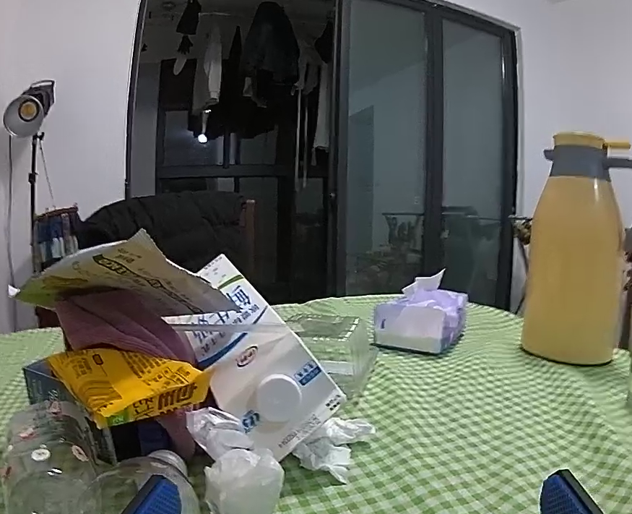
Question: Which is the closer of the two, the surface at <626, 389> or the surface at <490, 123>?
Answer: The surface at <626, 389>.

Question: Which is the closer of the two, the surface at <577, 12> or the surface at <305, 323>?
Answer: The surface at <305, 323>.

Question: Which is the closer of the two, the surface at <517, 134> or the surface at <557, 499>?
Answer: The surface at <557, 499>.

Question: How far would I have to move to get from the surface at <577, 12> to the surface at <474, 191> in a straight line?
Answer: About 1.68 meters.

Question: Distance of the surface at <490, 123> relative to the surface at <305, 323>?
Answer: About 2.63 meters.

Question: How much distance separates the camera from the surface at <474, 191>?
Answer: About 2.67 meters.

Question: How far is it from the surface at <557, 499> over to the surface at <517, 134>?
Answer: About 3.00 meters.

